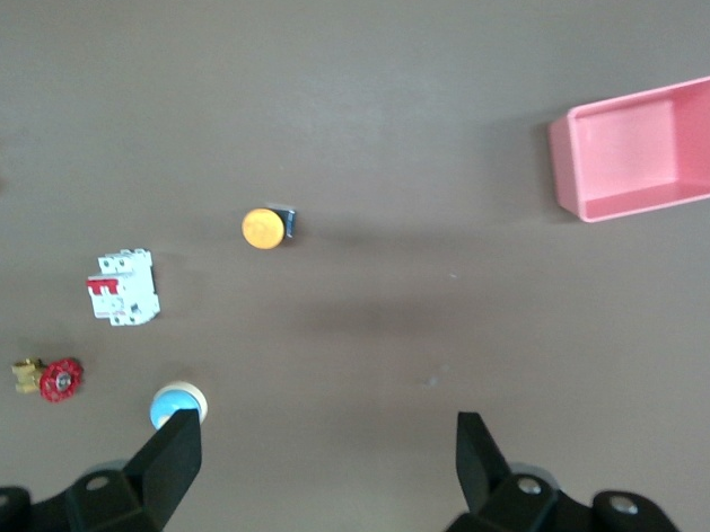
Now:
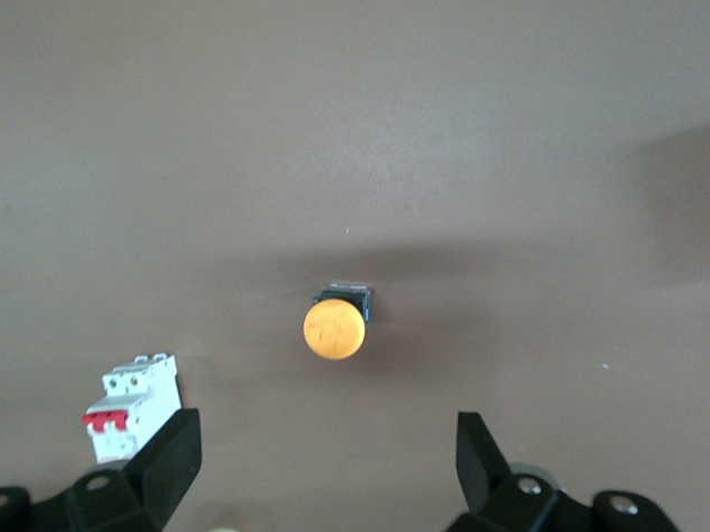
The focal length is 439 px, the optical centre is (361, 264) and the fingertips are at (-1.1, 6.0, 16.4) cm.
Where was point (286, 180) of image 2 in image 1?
[239, 128]
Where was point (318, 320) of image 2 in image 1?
[252, 221]
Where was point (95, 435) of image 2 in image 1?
[93, 296]
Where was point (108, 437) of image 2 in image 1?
[103, 298]
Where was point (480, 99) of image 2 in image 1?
[378, 82]
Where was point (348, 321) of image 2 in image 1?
[272, 223]
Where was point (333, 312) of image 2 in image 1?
[262, 217]
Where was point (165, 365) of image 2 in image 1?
[144, 256]
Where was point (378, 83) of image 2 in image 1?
[308, 64]
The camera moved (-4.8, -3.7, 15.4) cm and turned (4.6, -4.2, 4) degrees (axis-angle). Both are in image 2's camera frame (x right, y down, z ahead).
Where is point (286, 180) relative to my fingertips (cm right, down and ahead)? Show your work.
Match in image 1: (239, 128)
Lens distortion: small, but there's too little parallax to triangulate reliably
Estimated depth ~ 34.3 cm
Right of the camera = (x - centre x) * depth / focal length = (286 - 361) * 34.3 / 439 = -5.9 cm
Down from the camera = (y - centre y) * depth / focal length = (180 - 264) * 34.3 / 439 = -6.6 cm
From the fingertips = (right, down, depth) - fingertips = (-5.9, -6.6, 34.3) - (-1.1, 6.0, 16.4) = (-4.8, -12.6, 17.9) cm
Between the fingers? no
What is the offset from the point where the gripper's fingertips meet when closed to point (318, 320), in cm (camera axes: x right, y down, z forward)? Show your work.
Match in image 1: (252, 221)
Lens distortion: small
Without the rotation = (252, 221) rotated by (-4.6, 4.2, -4) degrees = (285, 263)
Shift in y = 263 - 320 = -57 px
Pixels from centre = 263 - 264 = -1 px
Depth = (focal length * move down - pixels from centre * move ahead) / shift = (439 * (-3.7) - (-1) * 15.4) / (-57) = (-1624.3 - (-15.4)) / (-57) = -1608.9 / (-57) = 28.2 cm
Right of the camera = (x - centre x) * depth / focal length = (318 - 361) * 28.2 / 439 = -2.8 cm
Down from the camera = (y - centre y) * depth / focal length = (320 - 264) * 28.2 / 439 = 3.6 cm
From the fingertips = (right, down, depth) - fingertips = (-2.8, 3.6, 28.2) - (-1.1, 6.0, 16.4) = (-1.7, -2.4, 11.8) cm
Between the fingers? no
